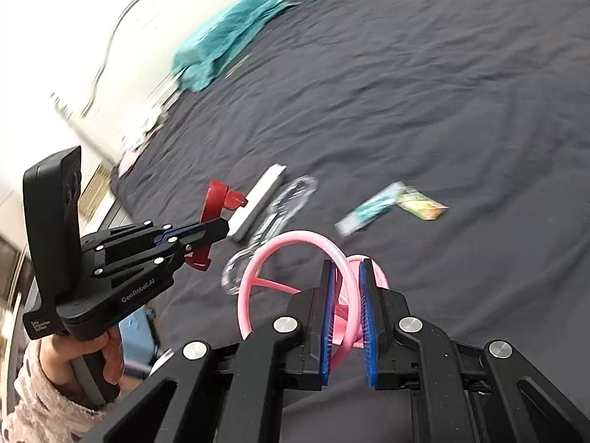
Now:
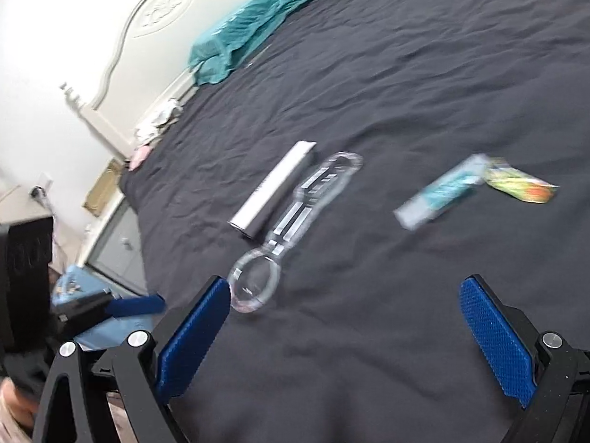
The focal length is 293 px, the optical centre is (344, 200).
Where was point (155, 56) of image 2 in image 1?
[139, 63]
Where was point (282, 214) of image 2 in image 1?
[261, 224]
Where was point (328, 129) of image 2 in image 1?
[295, 154]
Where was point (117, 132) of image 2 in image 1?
[104, 138]
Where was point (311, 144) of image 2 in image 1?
[282, 168]
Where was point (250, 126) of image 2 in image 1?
[232, 143]
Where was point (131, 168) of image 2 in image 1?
[120, 173]
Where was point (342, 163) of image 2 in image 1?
[303, 185]
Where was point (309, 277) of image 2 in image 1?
[279, 269]
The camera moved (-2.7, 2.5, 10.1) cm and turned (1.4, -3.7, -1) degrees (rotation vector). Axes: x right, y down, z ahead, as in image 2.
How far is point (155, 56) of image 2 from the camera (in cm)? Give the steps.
Match in image 1: (139, 63)
Lens distortion: too large to triangulate
Estimated depth ≈ 120.6 cm
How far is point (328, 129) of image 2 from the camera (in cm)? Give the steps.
Match in image 1: (295, 154)
Lens distortion: small
With the camera's turn undone = (295, 154) rotated by (-1.4, 3.7, 1) degrees = (315, 161)
Shift in y = 161 - 129 = 32 px
Pixels from centre = 161 - 200 = -39 px
Depth = (focal length * move down - pixels from centre * move ahead) / shift = (293 * 2.5 - (-39) * 10.1) / 32 = (732.5 - (-393.9)) / 32 = 1126.4 / 32 = 35.2 cm
